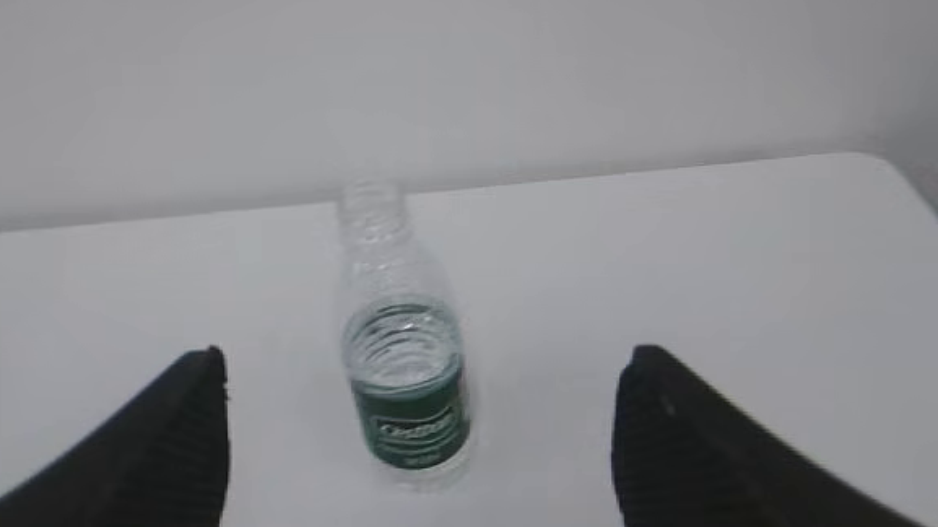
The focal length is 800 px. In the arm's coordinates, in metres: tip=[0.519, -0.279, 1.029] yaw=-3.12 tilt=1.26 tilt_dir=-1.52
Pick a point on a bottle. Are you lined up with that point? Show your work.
Bottle: pixel (403, 374)
Spot straight below the gripper: below the image
Offset right in the image ≈ -0.017 m
Offset up in the image ≈ 0.148 m
Image right, in the arm's axes = (cos(yaw), sin(yaw)) = (cos(-3.12), sin(-3.12)) = (-1.000, -0.022)
Image up, in the arm's axes = (-sin(yaw), cos(yaw)) = (0.022, -1.000)
Move = offset right × image right + offset up × image up = -0.017 × (-1.000, -0.022) + 0.148 × (0.022, -1.000) = (0.020, -0.148) m
New position = tip + move = (0.519, -0.279) + (0.020, -0.148) = (0.539, -0.427) m
Length of the move = √(0.020² + (-0.148)²) = 0.149 m
Lined up (within 0.02 m)? 0.149 ≥ 0.02, so no
